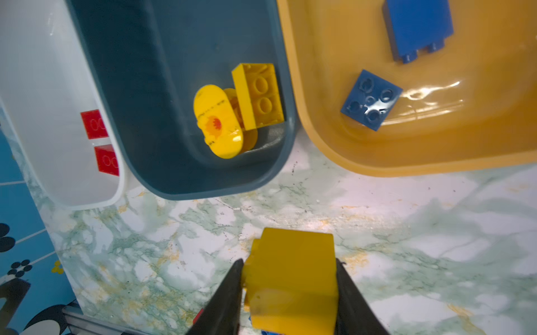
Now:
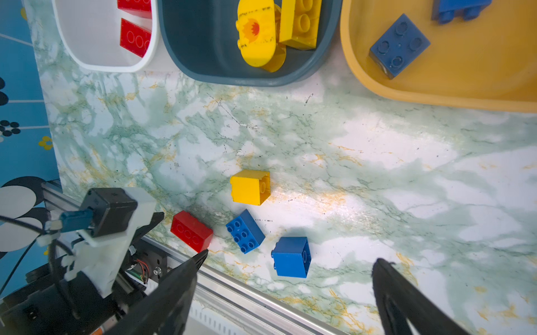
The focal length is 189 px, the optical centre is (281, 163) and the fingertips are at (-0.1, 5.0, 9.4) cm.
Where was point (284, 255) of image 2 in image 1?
out of view
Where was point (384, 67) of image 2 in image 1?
[362, 124]
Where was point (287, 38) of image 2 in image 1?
[252, 128]
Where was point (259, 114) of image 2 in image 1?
[250, 194]
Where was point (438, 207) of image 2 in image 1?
[477, 245]
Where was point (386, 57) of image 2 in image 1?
[360, 115]
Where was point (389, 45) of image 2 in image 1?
[359, 104]
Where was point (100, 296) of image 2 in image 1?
out of view
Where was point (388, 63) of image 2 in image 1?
[364, 120]
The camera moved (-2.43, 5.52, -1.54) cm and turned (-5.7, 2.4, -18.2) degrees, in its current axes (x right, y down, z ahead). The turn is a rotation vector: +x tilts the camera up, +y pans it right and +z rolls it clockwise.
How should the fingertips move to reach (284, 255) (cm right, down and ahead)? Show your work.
In image 1: out of view, so can't triangulate
Depth by eye ≈ 22.8 cm
Right of the camera ≈ 0.3 cm
Down from the camera ≈ 10.5 cm
Offset = (right, down, depth) - fingertips = (0.3, 10.5, 22.8) - (-0.1, 5.0, 9.4) = (0.4, 5.5, 13.4) cm
Between the fingers? no
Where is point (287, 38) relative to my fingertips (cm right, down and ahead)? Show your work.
In image 1: (252, 128)
Lens distortion: small, but non-square pixels can throw off triangulation
Depth by eye ≈ 16.8 cm
Right of the camera ≈ 0.5 cm
Down from the camera ≈ -10.5 cm
Offset = (right, down, depth) - fingertips = (0.5, -10.5, 16.8) - (-0.1, 5.0, 9.4) = (0.6, -15.5, 7.4) cm
Between the fingers? no
